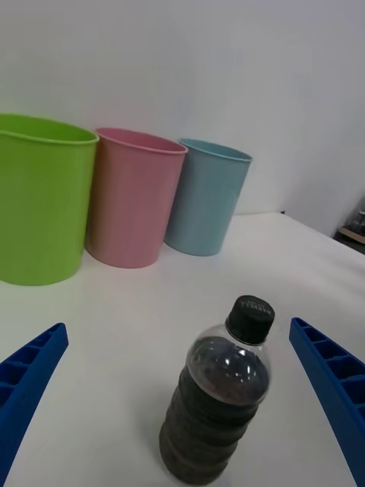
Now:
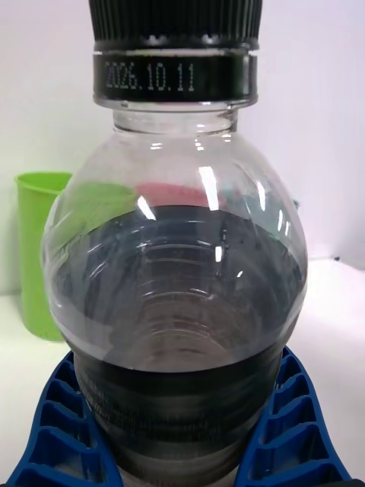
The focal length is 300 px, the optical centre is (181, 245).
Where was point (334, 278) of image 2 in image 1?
[279, 229]
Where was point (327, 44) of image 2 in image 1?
out of view
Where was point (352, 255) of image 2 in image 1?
[296, 209]
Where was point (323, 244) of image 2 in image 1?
[272, 199]
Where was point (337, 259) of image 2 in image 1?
[283, 212]
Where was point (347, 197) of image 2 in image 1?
[295, 154]
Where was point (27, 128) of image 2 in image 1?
out of view
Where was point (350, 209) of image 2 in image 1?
[297, 166]
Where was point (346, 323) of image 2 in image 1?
[287, 267]
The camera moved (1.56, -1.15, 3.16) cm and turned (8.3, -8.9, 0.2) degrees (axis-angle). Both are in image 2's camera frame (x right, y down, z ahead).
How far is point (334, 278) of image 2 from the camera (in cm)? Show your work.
In image 1: (279, 229)
Lens distortion: small
Corrected for the turn = (279, 229) rotated by (-8.3, 8.9, -0.2) degrees = (334, 273)
Parallax in y = 273 - 278 = -5 px, too small to triangulate
Estimated depth: about 86.1 cm
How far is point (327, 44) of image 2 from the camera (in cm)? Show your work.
In image 1: out of view, so can't triangulate
Estimated depth: about 63.8 cm
